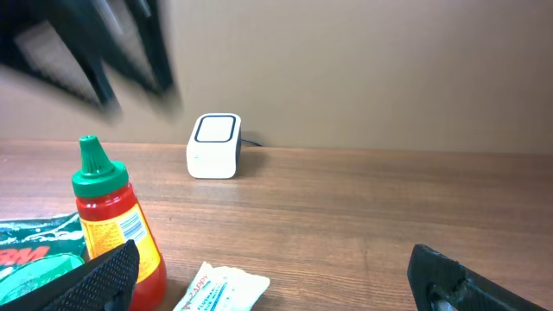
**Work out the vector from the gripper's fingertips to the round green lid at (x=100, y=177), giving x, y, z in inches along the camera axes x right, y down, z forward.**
-5.4, -0.7, 4.9

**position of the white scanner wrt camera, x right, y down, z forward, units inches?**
-4.2, -1.2, 20.4

